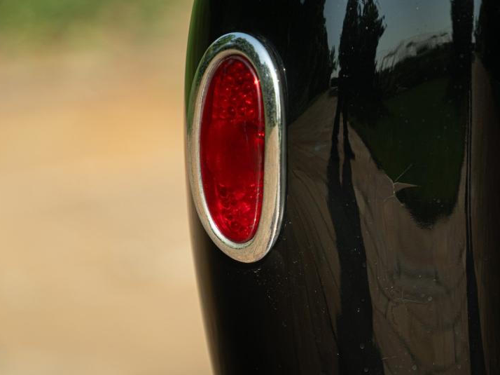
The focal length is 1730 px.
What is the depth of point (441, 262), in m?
0.88
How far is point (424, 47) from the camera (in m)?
0.88
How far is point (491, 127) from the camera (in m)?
0.87
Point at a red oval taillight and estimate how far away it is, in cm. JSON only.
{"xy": [238, 145], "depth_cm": 93.3}
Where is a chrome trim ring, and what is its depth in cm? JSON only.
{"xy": [272, 144], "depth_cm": 91.4}
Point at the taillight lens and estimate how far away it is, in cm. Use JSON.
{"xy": [234, 148], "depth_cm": 93.5}
